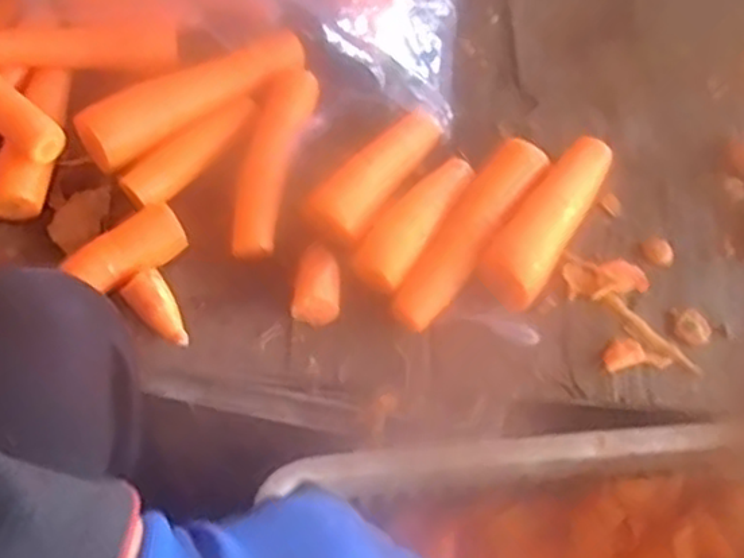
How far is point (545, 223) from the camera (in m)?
0.606
